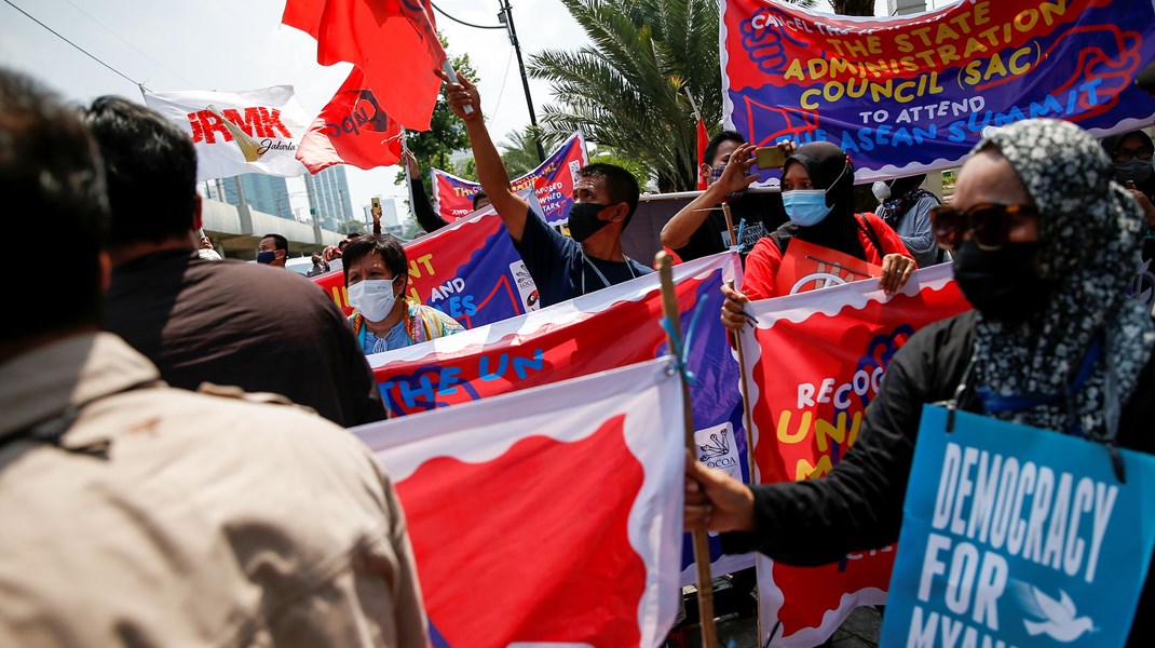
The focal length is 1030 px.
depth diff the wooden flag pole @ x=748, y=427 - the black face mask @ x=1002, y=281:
0.68 meters.
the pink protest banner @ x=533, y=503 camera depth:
1.51 meters.
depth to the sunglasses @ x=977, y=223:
1.39 meters.
